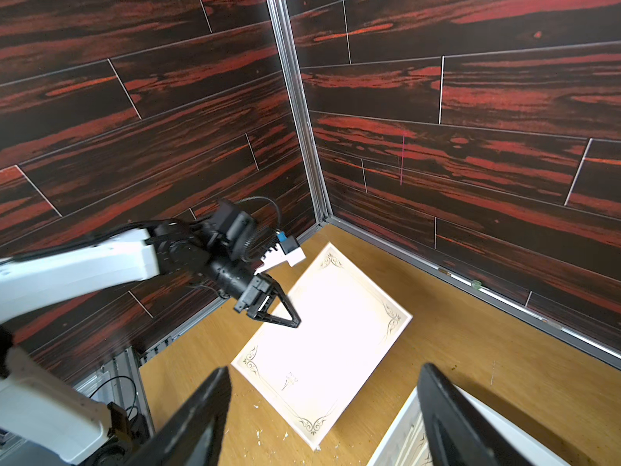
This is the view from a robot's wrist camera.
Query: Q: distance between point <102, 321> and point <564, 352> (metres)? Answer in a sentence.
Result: A straight line from point <102, 321> to point <564, 352> would be 1.050 m long.
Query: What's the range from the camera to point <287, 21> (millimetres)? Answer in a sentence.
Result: Relative to the camera, point <287, 21> sits at a depth of 690 mm.
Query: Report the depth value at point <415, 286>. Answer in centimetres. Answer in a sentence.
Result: The z-distance from the camera to point <415, 286> is 68.8 cm.
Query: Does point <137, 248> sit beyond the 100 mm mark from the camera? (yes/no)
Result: yes
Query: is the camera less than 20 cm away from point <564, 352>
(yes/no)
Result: no
